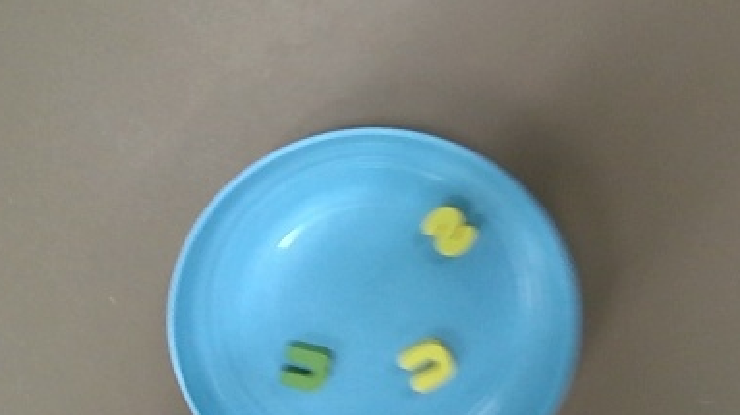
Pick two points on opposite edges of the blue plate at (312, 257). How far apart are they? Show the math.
True size ≈ 19.8 cm
Edges: (169, 321), (578, 321)
Apparent size = 578 − 169 = 409 px
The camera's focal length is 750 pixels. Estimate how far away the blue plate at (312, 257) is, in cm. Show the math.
Distance = focal length × true size ÷ apparent size = 750 × 19.8 ÷ 409 = 36.3 cm
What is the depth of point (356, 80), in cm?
36.2
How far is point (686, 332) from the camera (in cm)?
39.2
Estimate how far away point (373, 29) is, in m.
0.357
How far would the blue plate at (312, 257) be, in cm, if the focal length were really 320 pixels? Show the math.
Distance = focal length × true size ÷ apparent size = 320 × 19.8 ÷ 409 = 15.5 cm
